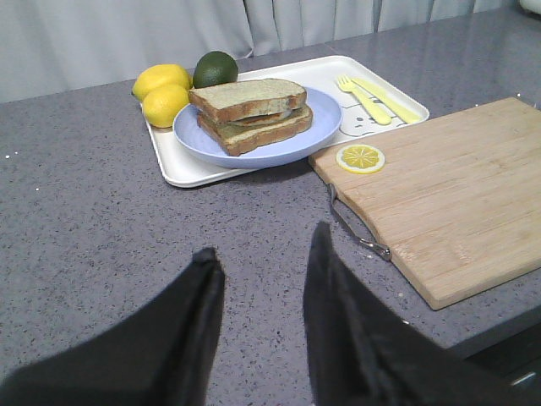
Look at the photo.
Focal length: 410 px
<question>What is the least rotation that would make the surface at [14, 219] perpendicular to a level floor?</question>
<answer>Approx. 90°</answer>
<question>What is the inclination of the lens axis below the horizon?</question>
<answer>Approx. 41°</answer>
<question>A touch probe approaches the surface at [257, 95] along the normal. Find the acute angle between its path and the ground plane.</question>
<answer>Approx. 80°</answer>
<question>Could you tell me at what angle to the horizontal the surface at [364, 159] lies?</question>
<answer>Approx. 1°</answer>
